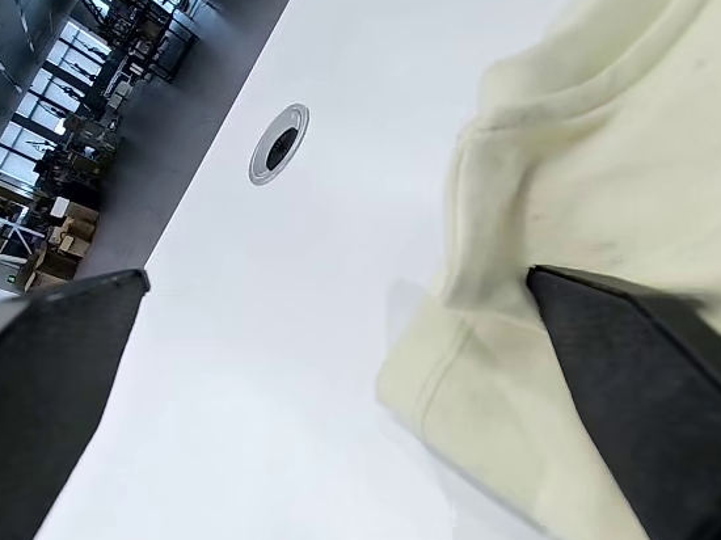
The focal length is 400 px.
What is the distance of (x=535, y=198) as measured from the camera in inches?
4.36

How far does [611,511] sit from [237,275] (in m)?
0.222

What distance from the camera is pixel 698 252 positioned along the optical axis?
0.260ft

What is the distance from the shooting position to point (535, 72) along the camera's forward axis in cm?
12.4

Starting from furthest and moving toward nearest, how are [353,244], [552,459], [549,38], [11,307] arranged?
[353,244] → [549,38] → [552,459] → [11,307]

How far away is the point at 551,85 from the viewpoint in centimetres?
12.0

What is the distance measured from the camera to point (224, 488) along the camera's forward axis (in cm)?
17.6

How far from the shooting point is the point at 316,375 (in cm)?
16.3

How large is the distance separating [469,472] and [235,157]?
0.314 meters

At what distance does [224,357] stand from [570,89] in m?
0.202

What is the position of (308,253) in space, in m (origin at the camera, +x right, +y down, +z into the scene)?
(-0.027, -0.009, 0.205)

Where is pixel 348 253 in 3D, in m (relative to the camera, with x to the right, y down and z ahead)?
(-0.006, -0.008, 0.182)

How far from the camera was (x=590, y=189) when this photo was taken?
4.03 inches

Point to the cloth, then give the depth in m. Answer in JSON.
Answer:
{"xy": [631, 135], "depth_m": 0.100}

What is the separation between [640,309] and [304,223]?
0.180 metres

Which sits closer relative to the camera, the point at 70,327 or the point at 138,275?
the point at 70,327

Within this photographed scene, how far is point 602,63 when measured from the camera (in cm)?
11.5

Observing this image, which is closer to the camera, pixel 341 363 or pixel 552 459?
pixel 552 459
